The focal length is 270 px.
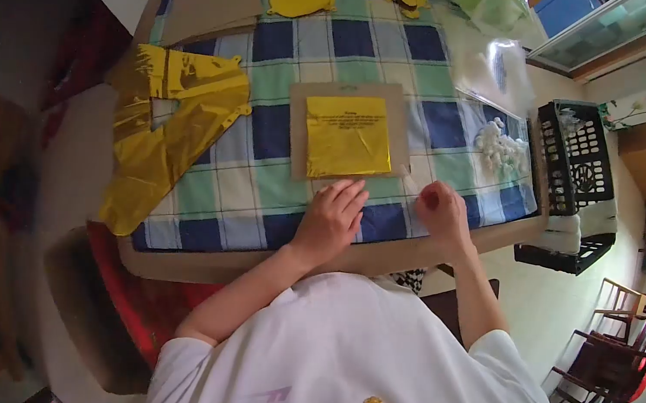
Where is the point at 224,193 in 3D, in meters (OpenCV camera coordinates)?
(-0.154, -0.011, 0.398)

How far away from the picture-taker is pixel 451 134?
0.430 metres

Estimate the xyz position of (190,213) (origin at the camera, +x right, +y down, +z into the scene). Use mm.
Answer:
(-216, 21, 394)

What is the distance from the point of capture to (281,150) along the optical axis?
406 millimetres

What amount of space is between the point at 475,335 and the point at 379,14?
61.4cm

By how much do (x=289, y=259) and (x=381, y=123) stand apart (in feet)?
0.838

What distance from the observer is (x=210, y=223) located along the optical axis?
39.8 centimetres

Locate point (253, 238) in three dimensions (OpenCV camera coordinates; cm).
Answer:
(-10.7, 5.7, 39.8)

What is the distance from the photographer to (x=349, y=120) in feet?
1.330

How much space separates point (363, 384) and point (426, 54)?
0.528 m

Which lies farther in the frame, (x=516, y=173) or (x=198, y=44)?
(x=516, y=173)

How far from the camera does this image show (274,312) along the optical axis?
0.266 metres

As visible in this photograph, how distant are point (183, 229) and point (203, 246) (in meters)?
0.047

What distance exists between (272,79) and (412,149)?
26.3 centimetres

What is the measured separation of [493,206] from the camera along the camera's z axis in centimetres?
42.9

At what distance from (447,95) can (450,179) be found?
15.9 cm

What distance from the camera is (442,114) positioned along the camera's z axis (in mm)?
431

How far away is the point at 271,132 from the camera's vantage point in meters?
0.406

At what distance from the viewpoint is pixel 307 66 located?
413mm
